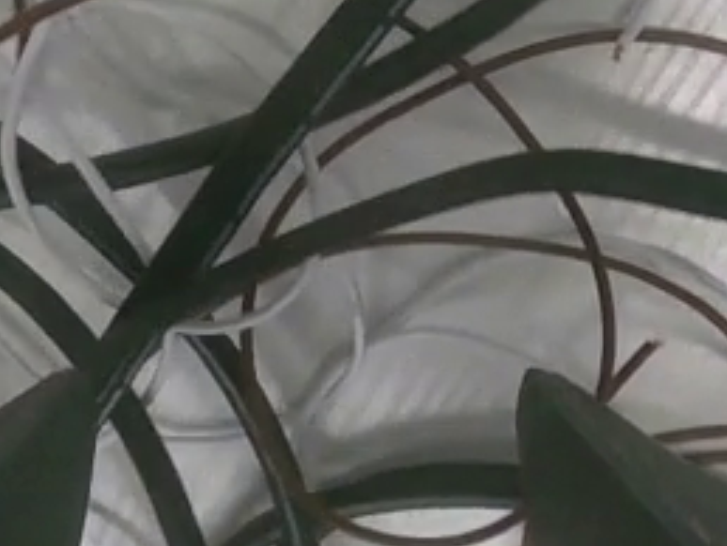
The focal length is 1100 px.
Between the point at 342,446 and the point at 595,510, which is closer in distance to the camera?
the point at 595,510

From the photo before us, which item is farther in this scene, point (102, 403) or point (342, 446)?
point (342, 446)

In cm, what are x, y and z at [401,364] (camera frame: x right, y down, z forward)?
(0.6, 1.4, 18.0)

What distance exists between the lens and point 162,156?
0.159 metres

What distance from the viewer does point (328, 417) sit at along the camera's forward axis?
0.603 ft

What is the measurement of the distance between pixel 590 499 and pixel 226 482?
88mm

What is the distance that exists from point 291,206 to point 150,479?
0.049m

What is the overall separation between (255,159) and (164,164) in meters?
0.014

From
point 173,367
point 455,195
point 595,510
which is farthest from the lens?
point 173,367

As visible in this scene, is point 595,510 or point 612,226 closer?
point 595,510

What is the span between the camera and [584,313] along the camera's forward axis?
176 mm

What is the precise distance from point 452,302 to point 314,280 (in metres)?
0.022

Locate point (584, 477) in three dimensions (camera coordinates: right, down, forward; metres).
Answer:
(0.023, 0.021, 0.118)

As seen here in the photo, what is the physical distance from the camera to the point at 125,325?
16.2 cm

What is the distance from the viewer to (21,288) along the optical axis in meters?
0.168

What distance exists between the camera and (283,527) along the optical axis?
0.180 metres

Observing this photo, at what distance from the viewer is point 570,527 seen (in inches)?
4.88

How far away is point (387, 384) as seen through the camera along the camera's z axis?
182 millimetres

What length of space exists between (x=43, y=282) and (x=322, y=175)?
46mm

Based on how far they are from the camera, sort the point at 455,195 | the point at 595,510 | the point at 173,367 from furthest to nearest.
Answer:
the point at 173,367 > the point at 455,195 > the point at 595,510

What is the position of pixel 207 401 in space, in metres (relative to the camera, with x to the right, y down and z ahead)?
(-0.026, 0.021, 0.184)

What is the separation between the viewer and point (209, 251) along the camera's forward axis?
0.159 metres

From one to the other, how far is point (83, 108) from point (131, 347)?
38mm
